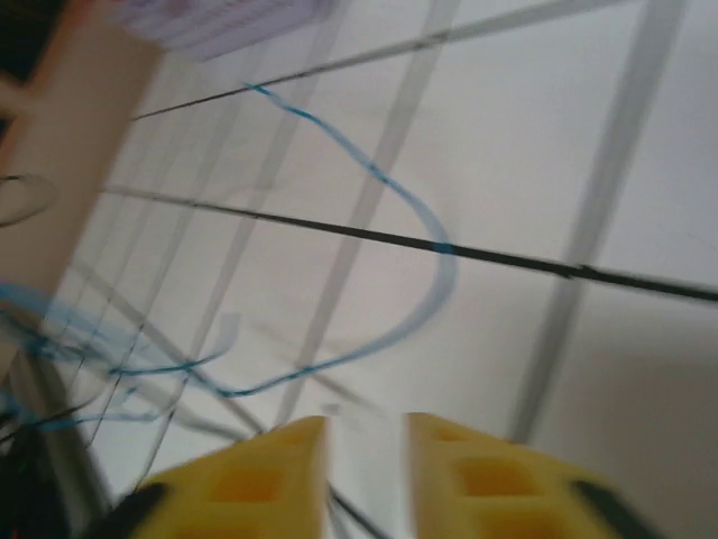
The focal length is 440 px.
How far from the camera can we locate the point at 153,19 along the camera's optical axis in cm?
38.2

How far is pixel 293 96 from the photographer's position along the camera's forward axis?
0.953 feet

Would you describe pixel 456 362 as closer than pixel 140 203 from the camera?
Yes

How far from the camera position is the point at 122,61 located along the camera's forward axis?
0.626 meters

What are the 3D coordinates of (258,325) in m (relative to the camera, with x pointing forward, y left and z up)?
(0.232, 0.052, -0.027)

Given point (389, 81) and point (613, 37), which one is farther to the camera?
point (389, 81)

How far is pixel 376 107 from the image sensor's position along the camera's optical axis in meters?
0.225

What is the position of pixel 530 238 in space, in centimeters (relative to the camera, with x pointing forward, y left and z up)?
(14.4, -5.6, 1.2)

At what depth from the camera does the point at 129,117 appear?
0.640 metres

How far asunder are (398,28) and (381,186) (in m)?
0.096

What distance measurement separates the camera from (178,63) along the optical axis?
51.6 centimetres

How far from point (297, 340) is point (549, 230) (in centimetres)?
11.9

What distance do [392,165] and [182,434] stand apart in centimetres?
18.7

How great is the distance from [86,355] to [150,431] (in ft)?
0.584

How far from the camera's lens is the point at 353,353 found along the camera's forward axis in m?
0.180

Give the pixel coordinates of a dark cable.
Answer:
(337, 230)

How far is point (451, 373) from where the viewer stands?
14.7 centimetres

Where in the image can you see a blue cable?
(447, 270)

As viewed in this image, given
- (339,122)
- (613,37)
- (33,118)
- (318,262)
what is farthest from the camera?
(33,118)
